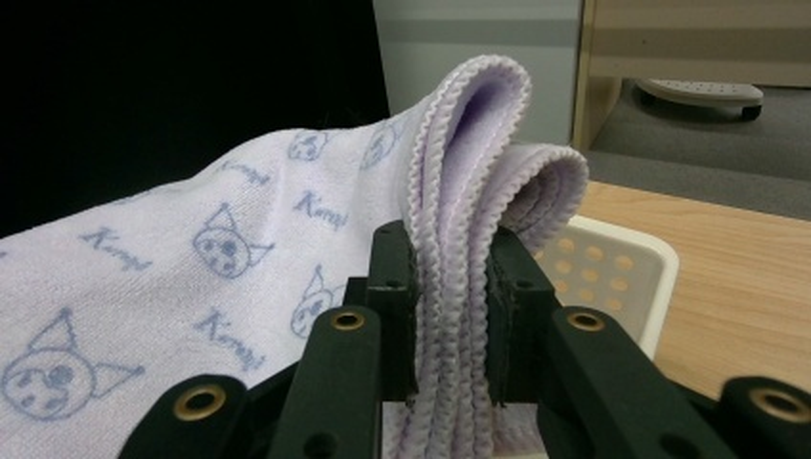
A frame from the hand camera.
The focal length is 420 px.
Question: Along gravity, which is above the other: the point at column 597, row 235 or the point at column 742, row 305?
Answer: the point at column 597, row 235

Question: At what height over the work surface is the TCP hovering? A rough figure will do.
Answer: 16 centimetres

